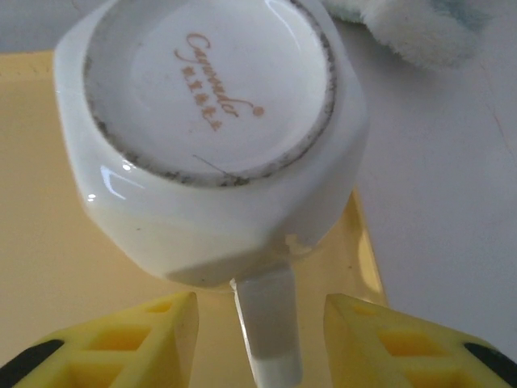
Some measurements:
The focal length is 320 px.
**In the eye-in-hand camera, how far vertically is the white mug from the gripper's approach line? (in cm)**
up by 5.9

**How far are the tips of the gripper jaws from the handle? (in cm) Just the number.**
2.7

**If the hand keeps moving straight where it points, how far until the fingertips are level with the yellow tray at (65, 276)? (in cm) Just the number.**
4.5

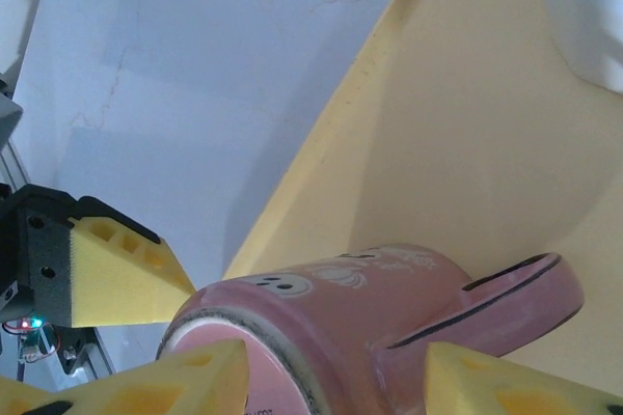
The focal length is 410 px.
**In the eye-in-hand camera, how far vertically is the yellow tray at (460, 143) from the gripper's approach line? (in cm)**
up by 1.7

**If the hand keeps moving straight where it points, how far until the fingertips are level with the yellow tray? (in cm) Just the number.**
11.5

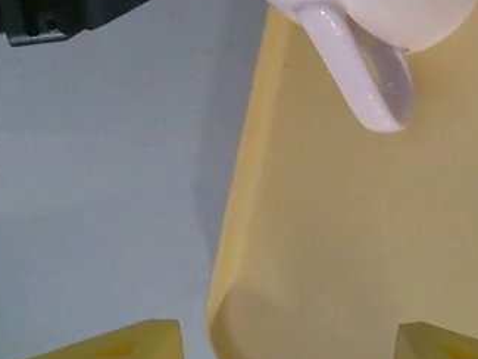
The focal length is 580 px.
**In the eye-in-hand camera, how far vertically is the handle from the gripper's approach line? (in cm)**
up by 0.4

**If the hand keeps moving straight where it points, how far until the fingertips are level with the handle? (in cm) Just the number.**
12.0

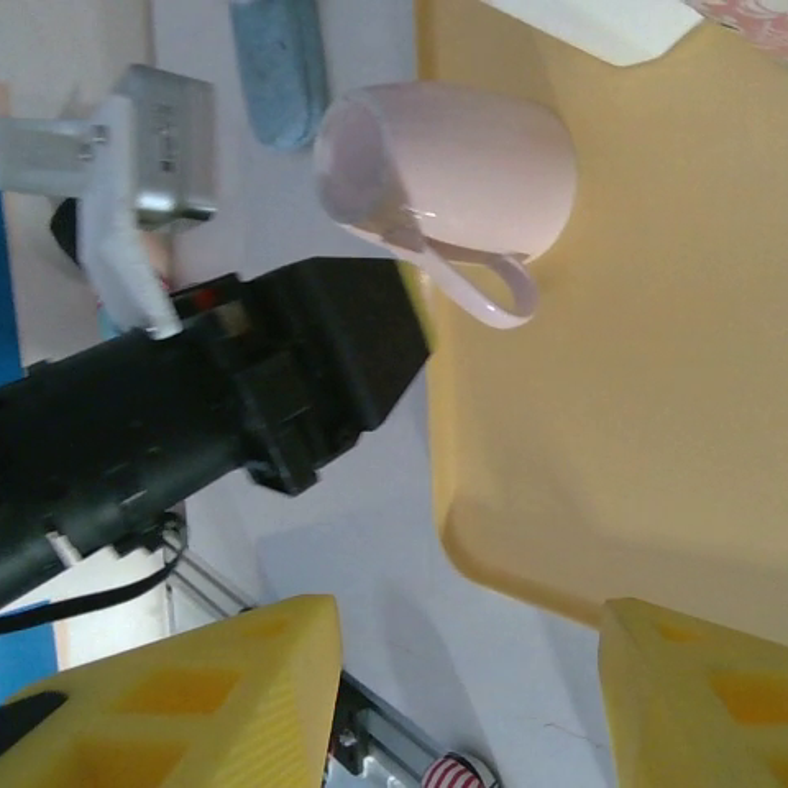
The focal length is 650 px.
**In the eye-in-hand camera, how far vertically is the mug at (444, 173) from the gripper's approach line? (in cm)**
up by 3.5

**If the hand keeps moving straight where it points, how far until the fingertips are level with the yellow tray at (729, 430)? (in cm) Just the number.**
16.2

